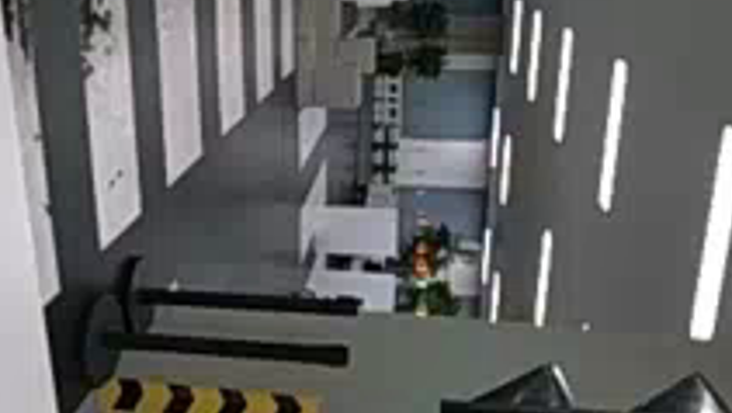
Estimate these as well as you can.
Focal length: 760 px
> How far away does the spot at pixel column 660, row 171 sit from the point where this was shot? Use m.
From where the picture was taken, the spot at pixel column 660, row 171 is about 5.3 m away.
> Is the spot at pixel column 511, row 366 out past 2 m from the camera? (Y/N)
Y
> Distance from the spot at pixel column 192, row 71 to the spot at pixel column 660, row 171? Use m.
As the crow flies, the spot at pixel column 660, row 171 to the spot at pixel column 192, row 71 is 3.3 m.
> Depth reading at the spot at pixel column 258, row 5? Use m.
From the look of it, the spot at pixel column 258, row 5 is 5.0 m from the camera.
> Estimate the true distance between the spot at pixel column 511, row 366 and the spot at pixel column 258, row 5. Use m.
The actual distance between the spot at pixel column 511, row 366 and the spot at pixel column 258, row 5 is close to 3.1 m.
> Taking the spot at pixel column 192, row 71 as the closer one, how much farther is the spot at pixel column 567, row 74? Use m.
The spot at pixel column 567, row 74 sits deeper in the scene than the spot at pixel column 192, row 71, by 5.0 m.
